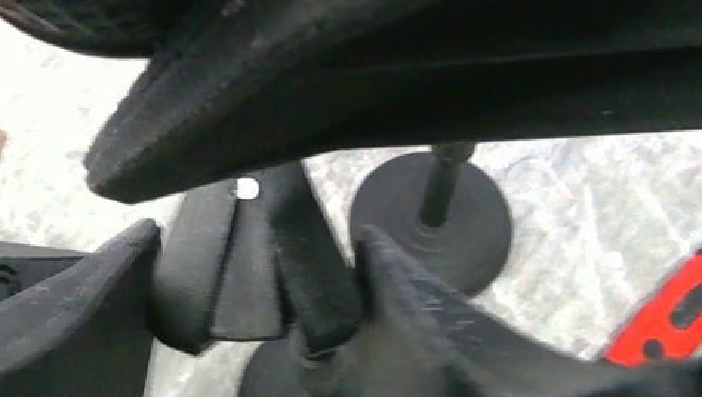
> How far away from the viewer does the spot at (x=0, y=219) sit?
approx. 448 mm
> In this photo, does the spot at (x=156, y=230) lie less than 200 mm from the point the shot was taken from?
yes
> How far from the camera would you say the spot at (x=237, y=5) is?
approx. 48 mm
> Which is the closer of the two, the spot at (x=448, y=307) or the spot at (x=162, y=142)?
the spot at (x=162, y=142)
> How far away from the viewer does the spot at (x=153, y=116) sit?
approx. 59 mm
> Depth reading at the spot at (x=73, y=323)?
approx. 84 mm
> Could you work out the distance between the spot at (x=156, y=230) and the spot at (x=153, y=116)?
approx. 82 mm
